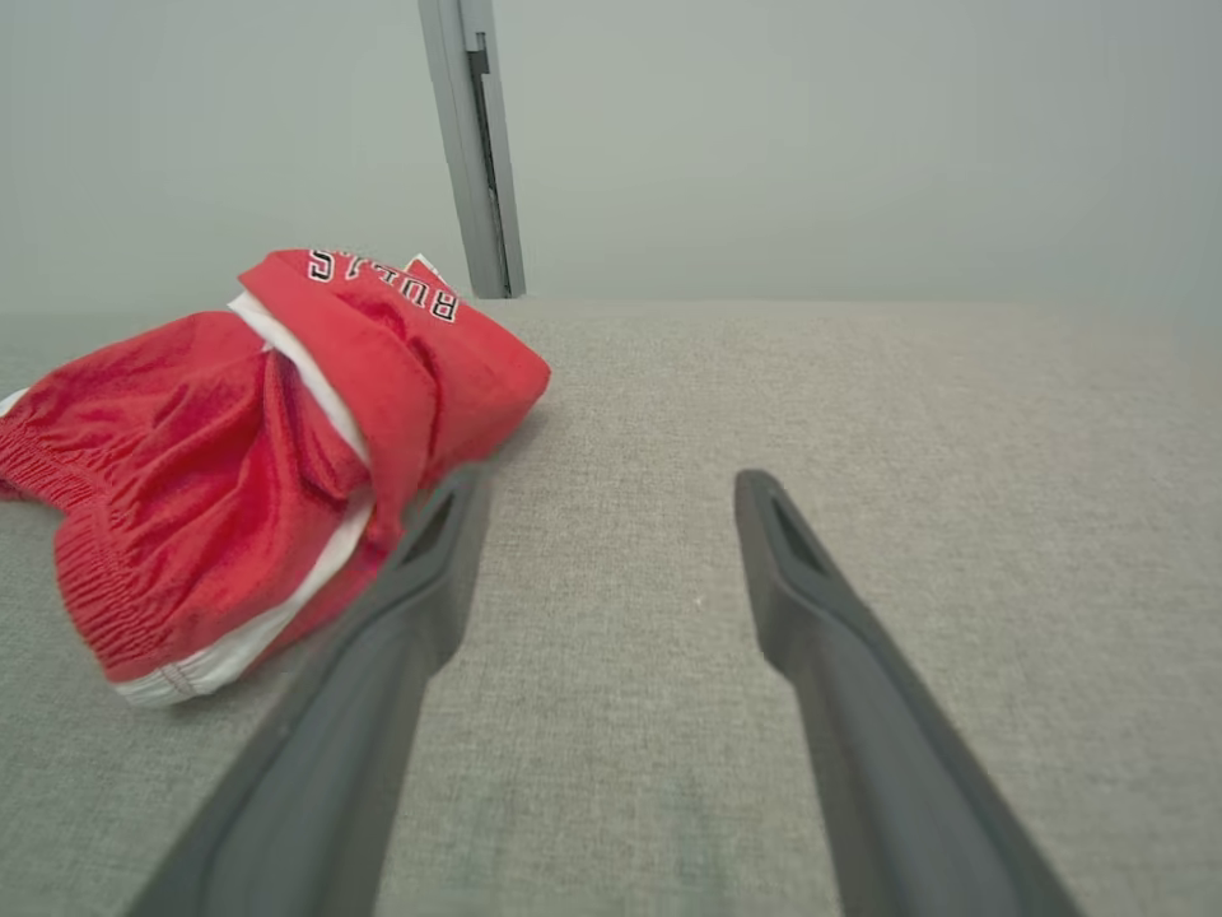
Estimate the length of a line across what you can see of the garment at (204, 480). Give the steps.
Physical size ≈ 15.3 cm
Edges: (60, 589), (455, 293)
Apparent size = √((455 − 60)² + (589 − 293)²) = 494 px
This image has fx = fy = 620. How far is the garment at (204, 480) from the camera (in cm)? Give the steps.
Depth = focal length × physical size / apparent size = 620 × 15.3 / 494 = 19.2 cm
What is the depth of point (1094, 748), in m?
0.16
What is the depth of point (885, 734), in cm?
6.3
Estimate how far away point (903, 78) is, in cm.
54.7
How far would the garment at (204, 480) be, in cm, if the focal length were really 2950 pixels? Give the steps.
Depth = focal length × physical size / apparent size = 2950 × 15.3 / 494 = 91.4 cm
